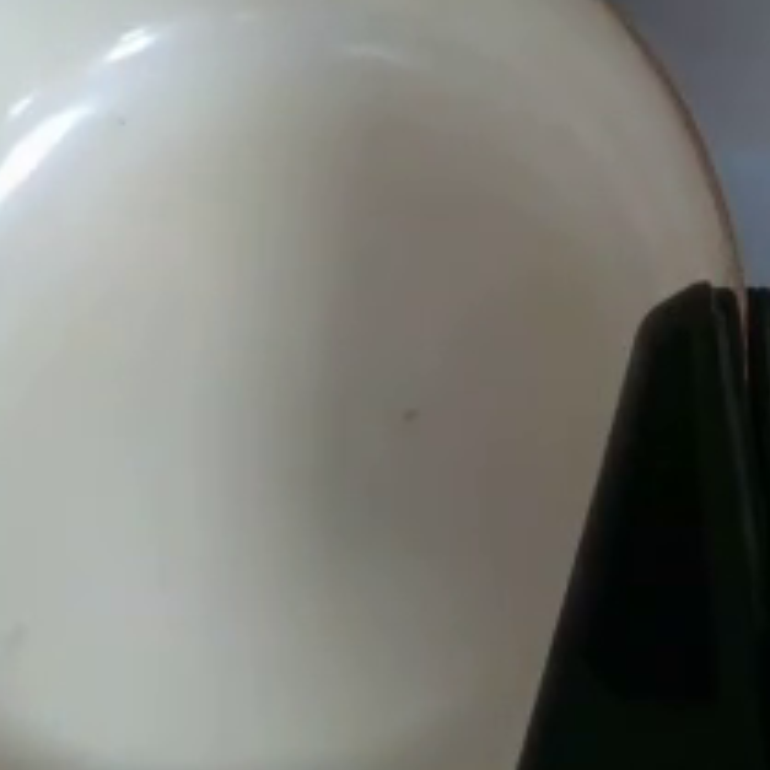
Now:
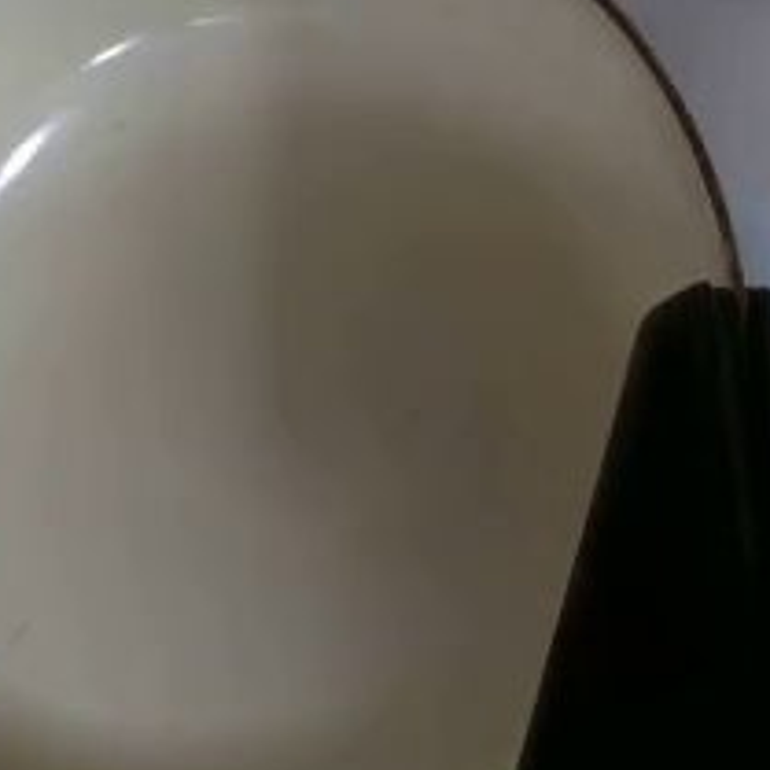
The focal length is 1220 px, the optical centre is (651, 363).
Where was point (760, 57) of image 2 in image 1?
out of view
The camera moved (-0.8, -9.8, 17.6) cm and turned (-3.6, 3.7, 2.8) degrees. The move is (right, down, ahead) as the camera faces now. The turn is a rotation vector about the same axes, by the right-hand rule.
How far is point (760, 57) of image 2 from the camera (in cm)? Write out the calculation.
Match in image 1: out of view, so can't triangulate
Depth by eye: about 52.9 cm
